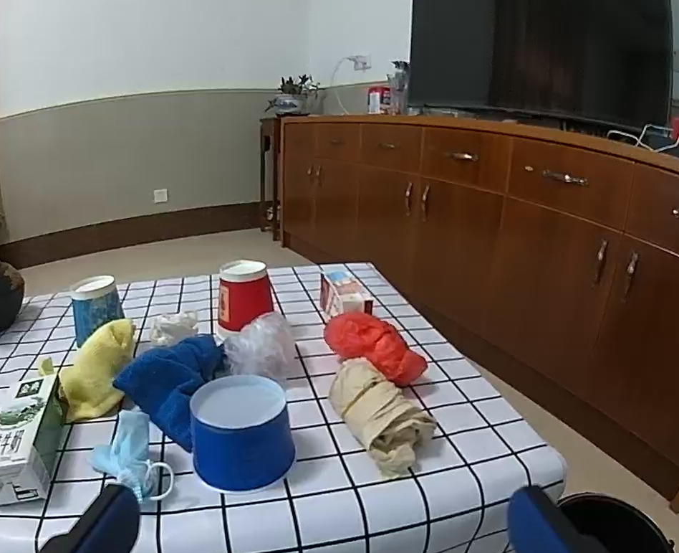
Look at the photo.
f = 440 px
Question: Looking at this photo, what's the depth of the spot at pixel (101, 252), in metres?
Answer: The camera is 2.488 metres from the spot at pixel (101, 252).

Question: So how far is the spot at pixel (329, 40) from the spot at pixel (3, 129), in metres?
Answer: It's about 2.087 metres.

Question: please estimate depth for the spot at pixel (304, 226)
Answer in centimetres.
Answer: About 231.5 centimetres.

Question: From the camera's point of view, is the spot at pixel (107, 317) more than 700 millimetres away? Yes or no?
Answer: No.

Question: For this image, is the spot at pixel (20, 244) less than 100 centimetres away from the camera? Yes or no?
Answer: No.

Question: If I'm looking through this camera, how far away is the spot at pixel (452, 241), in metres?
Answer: That's 1.406 metres.

